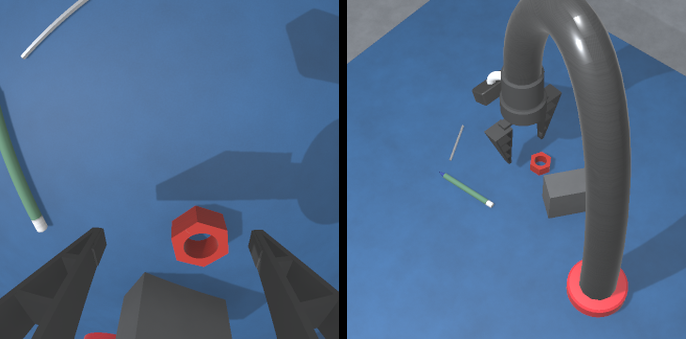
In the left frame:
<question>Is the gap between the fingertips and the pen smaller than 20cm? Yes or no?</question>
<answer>yes</answer>
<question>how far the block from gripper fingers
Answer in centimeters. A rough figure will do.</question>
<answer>The separation between the fingertips and the block measures 8cm.</answer>
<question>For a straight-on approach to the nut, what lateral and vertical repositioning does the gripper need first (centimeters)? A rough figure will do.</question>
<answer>The lateral and vertical move bringing the gripper in line with the nut is 2cm right and 3cm down.</answer>
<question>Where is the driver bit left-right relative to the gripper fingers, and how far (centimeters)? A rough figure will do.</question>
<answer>Measured sideways from the fingers, the position of the driver bit is 7cm left.</answer>
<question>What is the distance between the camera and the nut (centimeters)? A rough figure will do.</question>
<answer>The z-distance from the camera to the nut is 14cm.</answer>
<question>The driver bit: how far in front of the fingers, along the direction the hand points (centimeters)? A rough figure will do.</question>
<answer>The gripper's remaining advance to be level with the driver bit is 3cm.</answer>
